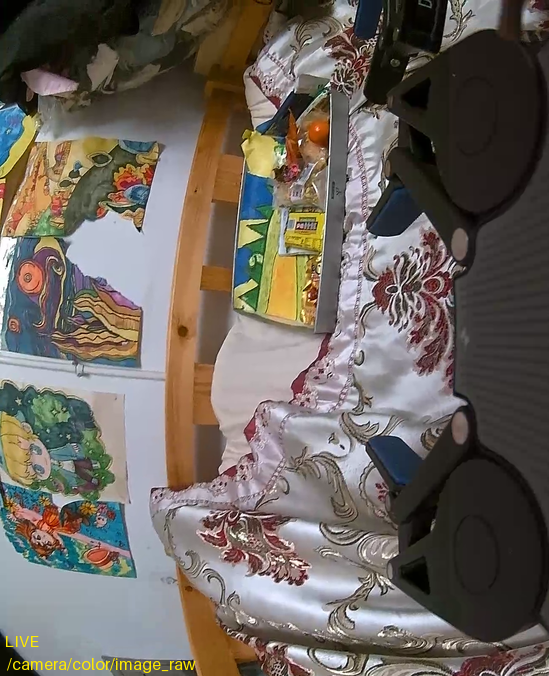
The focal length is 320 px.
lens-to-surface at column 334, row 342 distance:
15.5 inches
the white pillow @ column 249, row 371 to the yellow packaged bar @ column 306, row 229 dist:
9.4 inches
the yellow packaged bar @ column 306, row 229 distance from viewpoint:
15.8 inches
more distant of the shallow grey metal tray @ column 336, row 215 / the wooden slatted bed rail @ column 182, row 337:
the wooden slatted bed rail
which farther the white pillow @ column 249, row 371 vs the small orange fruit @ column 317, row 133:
the white pillow
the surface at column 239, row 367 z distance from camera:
20.4 inches
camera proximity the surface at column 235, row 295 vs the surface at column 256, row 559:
the surface at column 256, row 559
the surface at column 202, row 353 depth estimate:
22.8 inches
